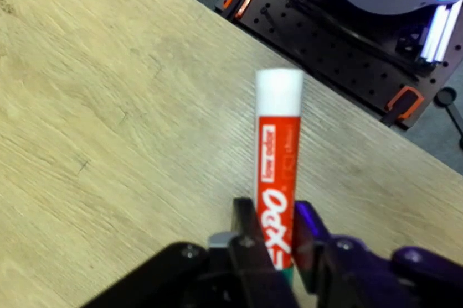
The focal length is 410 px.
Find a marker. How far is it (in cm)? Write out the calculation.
Position in the image: (278, 166)
Opposite edges: (256, 167), (296, 170)
Size in pixels = √((296 − 256)² + (170 − 167)²) = 40 px
True size ≈ 1.6 cm
Distance = focal length × true size ÷ size in pixels = 410 × 1.6 ÷ 40 = 16.4 cm
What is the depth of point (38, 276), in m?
0.41
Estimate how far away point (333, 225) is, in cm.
36.0
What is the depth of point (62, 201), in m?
0.41
